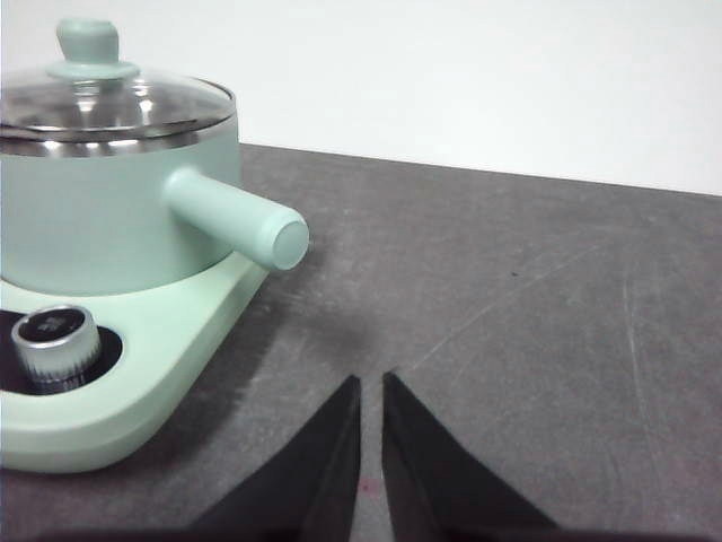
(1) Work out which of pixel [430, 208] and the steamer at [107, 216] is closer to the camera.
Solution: the steamer at [107, 216]
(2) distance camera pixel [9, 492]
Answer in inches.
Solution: 9.4 inches
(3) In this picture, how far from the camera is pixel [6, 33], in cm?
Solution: 71.6 centimeters
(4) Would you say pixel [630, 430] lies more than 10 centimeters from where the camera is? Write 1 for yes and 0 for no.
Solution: 1
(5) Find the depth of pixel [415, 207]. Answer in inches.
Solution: 22.9 inches
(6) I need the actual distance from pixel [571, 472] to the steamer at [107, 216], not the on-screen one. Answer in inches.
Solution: 11.0 inches
